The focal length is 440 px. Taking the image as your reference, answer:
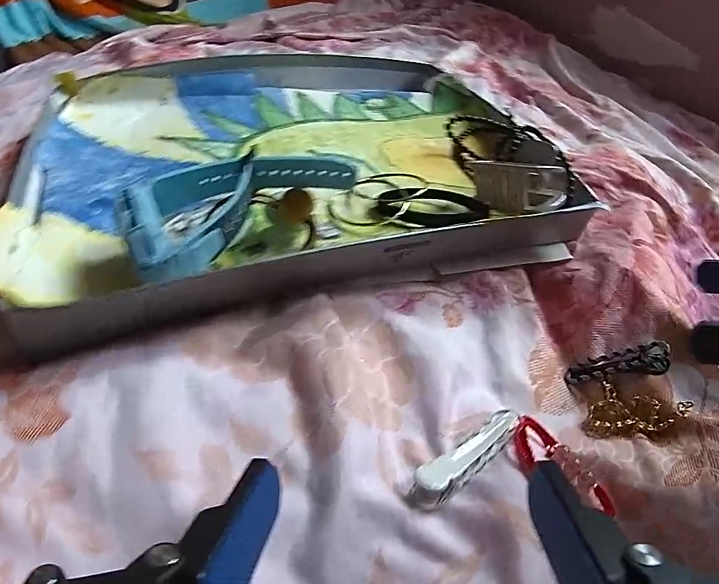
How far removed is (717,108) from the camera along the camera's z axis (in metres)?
0.738

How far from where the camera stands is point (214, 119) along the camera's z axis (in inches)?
12.12

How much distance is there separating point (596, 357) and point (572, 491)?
146 mm

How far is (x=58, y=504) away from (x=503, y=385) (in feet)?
0.627

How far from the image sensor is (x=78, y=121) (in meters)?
0.269

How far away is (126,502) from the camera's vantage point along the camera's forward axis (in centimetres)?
11.6

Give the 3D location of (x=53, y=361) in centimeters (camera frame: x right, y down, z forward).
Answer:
(-12.7, 2.3, 15.0)

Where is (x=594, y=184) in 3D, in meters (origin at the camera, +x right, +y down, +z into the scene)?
(0.186, -0.092, 0.316)

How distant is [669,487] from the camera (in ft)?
0.418

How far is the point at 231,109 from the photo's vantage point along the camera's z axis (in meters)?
0.319

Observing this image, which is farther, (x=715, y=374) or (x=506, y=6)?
(x=506, y=6)

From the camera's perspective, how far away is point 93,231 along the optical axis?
20.1 centimetres

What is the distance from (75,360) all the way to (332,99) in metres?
0.298

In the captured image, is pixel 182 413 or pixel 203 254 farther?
pixel 203 254

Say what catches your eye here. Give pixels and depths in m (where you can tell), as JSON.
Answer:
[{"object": "black hair clip", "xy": [619, 361], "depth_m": 0.195}, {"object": "teal watch", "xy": [210, 197]}, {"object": "red cord bracelet", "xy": [537, 441]}, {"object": "gold chain", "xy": [635, 417]}, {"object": "grey tray", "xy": [469, 254], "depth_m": 0.238}, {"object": "white hair clip", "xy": [461, 461], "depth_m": 0.152}]

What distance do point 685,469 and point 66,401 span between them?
242 mm

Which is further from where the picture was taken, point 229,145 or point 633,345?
point 229,145

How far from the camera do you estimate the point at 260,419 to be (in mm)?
150
